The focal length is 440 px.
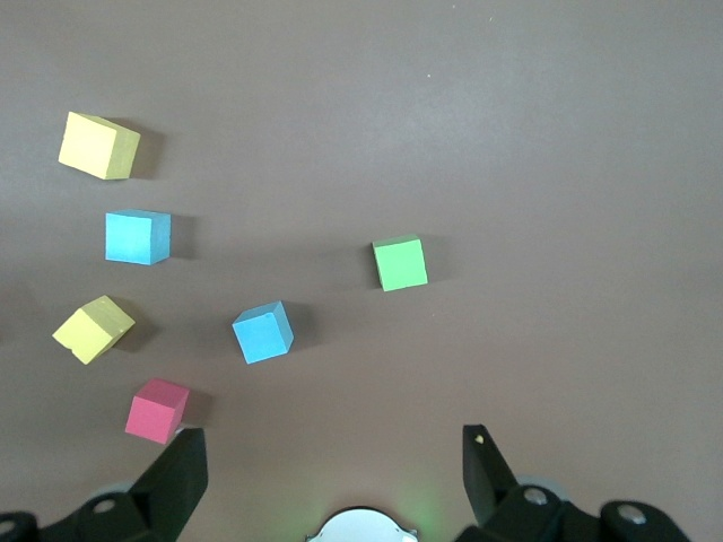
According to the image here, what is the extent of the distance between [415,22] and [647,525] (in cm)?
58.8

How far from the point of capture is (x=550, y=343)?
0.65m

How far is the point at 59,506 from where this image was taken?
0.71 m

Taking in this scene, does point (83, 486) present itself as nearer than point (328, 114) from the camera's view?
No

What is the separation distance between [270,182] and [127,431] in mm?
407

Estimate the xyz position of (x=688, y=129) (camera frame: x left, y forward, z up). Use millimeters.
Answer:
(-431, 575, 191)

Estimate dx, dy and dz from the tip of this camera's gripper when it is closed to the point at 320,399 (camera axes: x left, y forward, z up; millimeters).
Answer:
(56, 504, -134)

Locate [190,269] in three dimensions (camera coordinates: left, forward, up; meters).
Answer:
(0.249, 0.624, 0.005)

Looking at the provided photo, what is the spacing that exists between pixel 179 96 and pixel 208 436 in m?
0.50

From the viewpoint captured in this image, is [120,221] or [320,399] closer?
[120,221]

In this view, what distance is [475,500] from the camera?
13.0 cm

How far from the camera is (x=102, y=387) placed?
2.177 ft

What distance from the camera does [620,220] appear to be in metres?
0.60

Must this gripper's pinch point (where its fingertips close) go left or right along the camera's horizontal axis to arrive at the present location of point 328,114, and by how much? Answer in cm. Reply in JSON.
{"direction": "left", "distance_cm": 3.7}

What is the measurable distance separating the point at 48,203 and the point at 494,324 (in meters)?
0.65

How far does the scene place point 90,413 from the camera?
2.208 ft

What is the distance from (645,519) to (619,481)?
0.76 metres

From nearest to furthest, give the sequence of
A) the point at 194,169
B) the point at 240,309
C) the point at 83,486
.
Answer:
the point at 194,169 < the point at 240,309 < the point at 83,486

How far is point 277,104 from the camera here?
57.2cm

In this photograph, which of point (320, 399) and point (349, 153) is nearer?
point (349, 153)

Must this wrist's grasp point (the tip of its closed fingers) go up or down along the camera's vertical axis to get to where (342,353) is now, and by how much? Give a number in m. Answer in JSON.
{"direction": "down", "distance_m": 0.061}

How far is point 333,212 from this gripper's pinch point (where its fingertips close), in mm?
463

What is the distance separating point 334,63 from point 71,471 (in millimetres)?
744

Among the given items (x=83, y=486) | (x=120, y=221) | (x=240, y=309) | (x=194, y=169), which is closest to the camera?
(x=120, y=221)

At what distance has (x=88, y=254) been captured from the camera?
619mm

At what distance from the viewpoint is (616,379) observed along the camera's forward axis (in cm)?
65.8

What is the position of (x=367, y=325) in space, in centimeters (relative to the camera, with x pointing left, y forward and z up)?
(-0.5, 64.1, -7.8)
